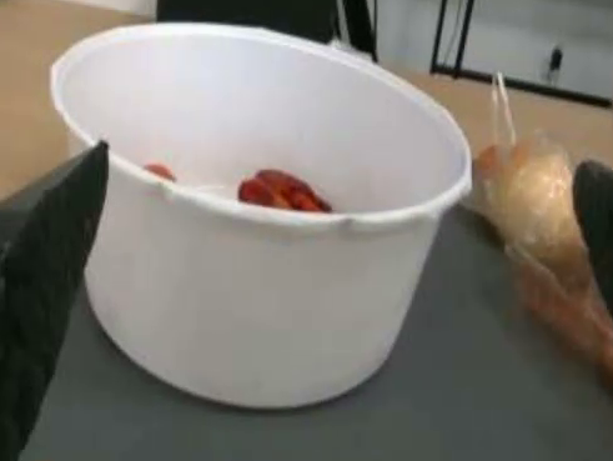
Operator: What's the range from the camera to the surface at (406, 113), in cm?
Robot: 38.9 cm
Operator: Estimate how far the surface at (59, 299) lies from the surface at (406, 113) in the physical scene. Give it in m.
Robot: 0.311 m
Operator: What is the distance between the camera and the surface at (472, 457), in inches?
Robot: 11.9 in
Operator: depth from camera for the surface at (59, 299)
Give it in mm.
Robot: 104 mm
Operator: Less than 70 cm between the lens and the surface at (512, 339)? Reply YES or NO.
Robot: YES
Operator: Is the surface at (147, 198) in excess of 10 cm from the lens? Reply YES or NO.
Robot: YES
